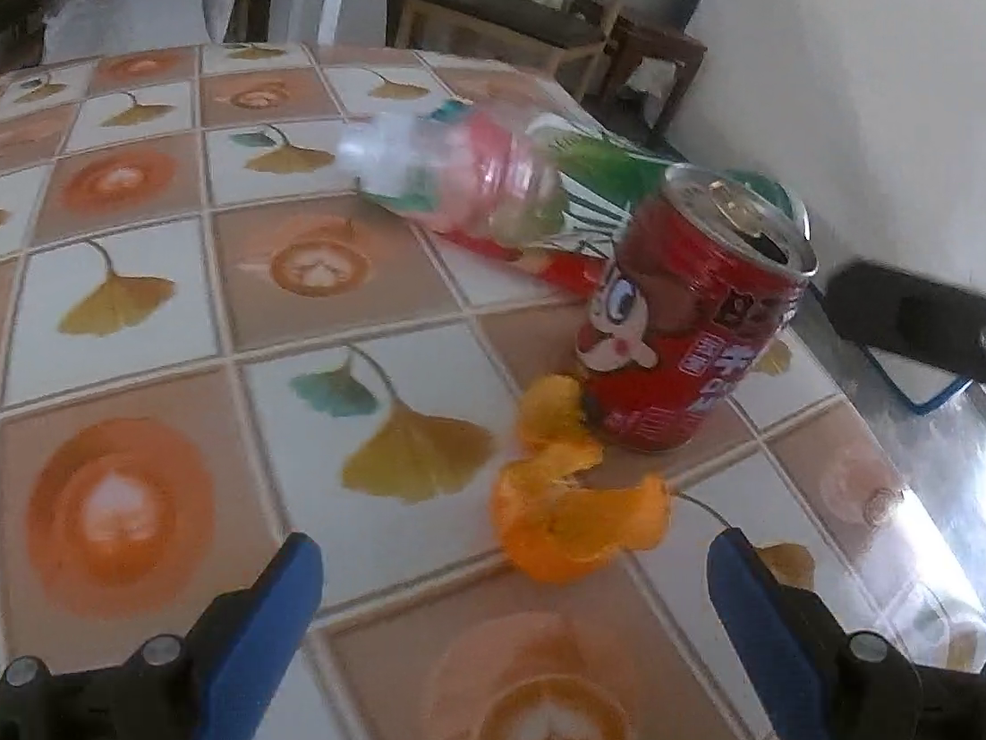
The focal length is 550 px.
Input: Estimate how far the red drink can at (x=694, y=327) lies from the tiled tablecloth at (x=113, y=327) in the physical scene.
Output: 20.5 centimetres
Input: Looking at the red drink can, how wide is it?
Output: 5.9 centimetres
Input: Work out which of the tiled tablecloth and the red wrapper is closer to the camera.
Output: The tiled tablecloth
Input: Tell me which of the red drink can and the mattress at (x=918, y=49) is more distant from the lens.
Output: The mattress
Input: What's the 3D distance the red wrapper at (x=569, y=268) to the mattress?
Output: 153.3 centimetres
